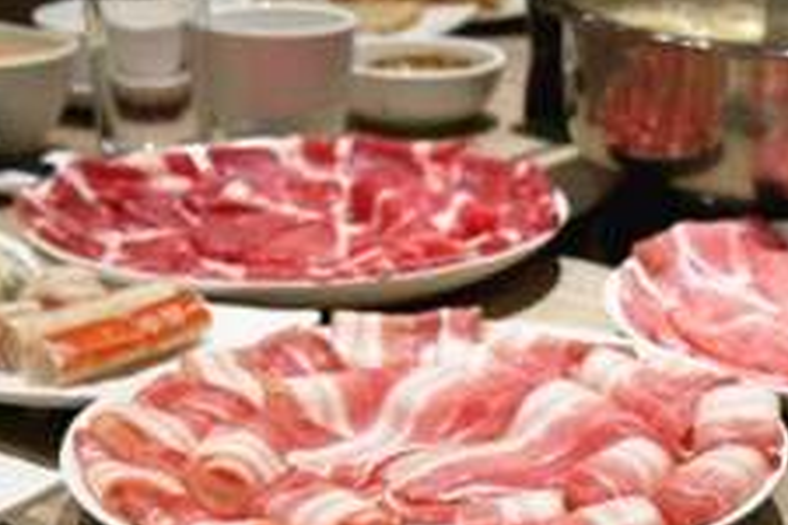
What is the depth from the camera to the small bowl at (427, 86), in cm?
134.1
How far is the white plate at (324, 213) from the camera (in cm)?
106.5
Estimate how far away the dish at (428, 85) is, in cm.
134.1
